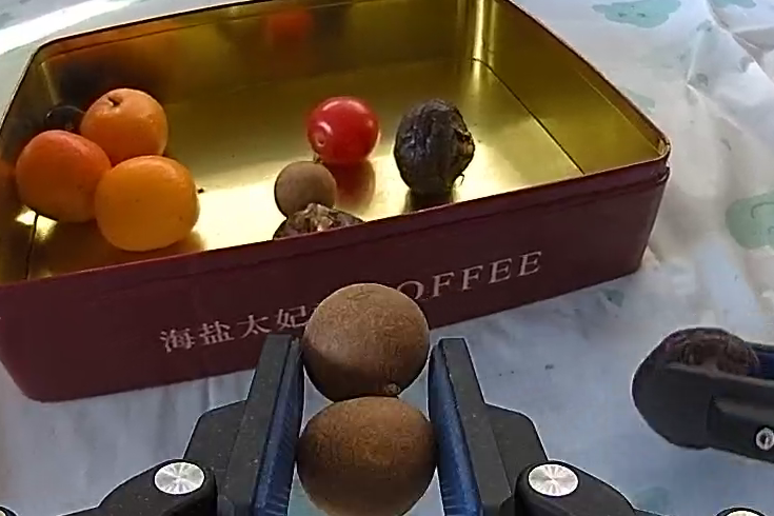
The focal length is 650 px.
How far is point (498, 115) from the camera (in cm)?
31.1
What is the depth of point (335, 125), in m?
0.267
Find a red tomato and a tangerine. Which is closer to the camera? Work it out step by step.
Red tomato: pixel (344, 126), depth ≈ 26.7 cm
Tangerine: pixel (145, 198), depth ≈ 22.7 cm
Comparison: 22.7 < 26.7
Closer: tangerine
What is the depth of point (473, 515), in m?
0.075
